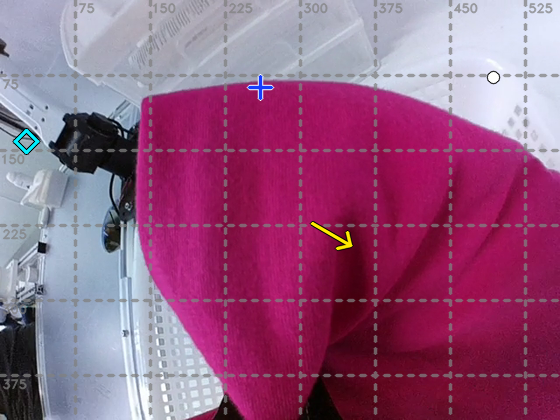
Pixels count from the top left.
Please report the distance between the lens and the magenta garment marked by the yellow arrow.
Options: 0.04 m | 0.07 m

0.07 m

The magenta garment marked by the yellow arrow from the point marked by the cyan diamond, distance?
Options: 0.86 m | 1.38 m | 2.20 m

0.86 m

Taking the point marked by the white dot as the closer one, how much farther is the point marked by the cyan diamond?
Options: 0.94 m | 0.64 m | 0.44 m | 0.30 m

0.44 m

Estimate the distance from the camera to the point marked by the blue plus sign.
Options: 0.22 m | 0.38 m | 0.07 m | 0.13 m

0.07 m

